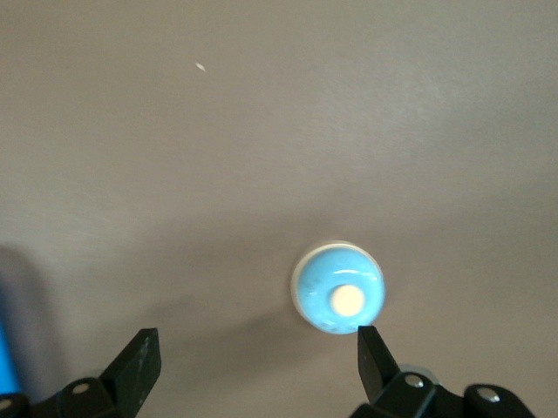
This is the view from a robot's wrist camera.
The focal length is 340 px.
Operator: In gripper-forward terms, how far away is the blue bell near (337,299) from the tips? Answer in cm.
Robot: 5 centimeters
